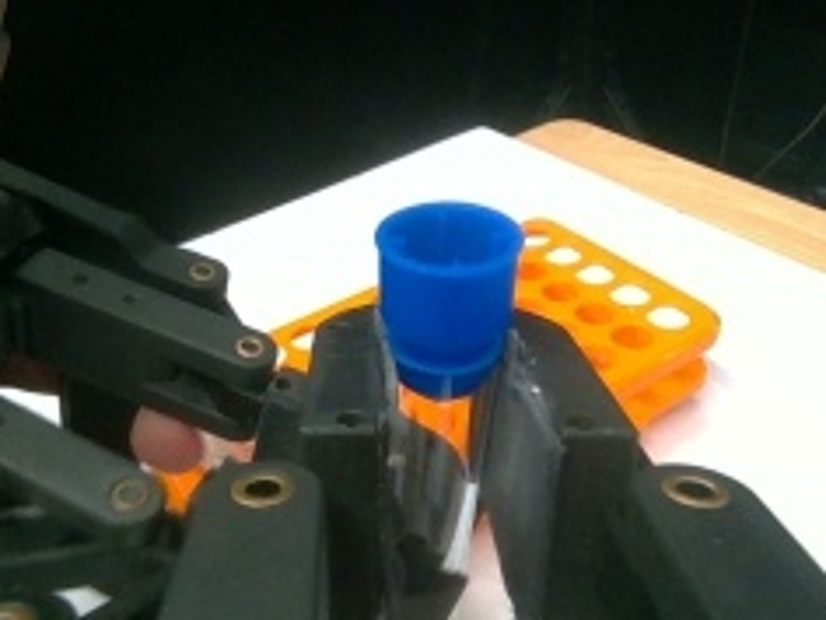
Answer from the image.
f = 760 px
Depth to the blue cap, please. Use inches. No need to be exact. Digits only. 3
